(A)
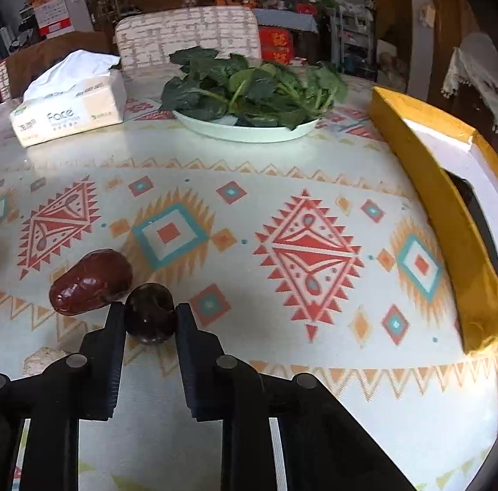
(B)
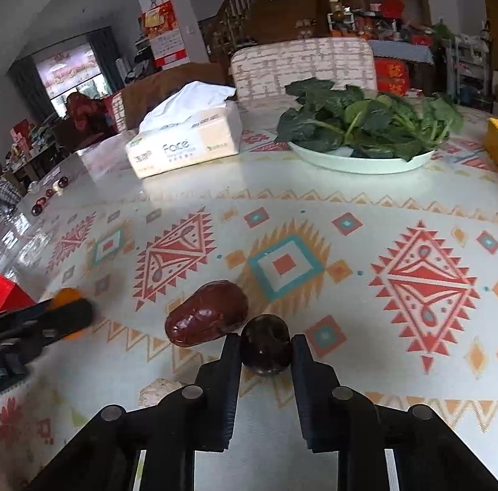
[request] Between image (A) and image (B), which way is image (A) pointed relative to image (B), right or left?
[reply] right
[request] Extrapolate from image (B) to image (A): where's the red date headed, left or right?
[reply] left
